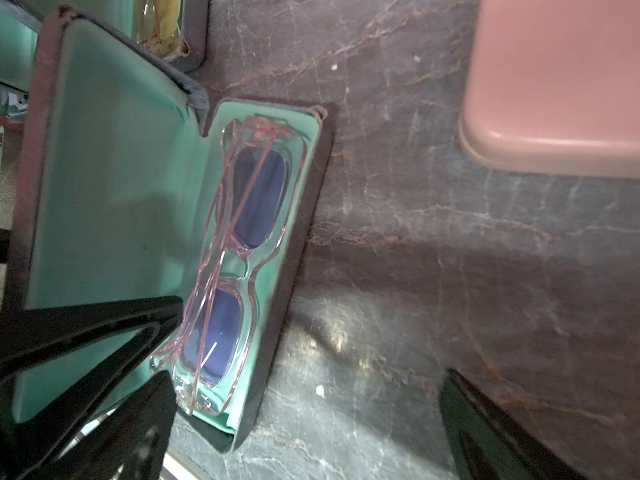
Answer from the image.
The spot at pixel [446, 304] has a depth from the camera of eleven centimetres.
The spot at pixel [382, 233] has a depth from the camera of twelve centimetres.
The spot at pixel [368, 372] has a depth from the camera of twelve centimetres.
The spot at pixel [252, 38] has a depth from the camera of fifteen centimetres.
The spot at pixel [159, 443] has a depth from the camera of eight centimetres.
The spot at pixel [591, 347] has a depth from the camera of nine centimetres.
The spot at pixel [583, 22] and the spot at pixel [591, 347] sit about nine centimetres from each other.
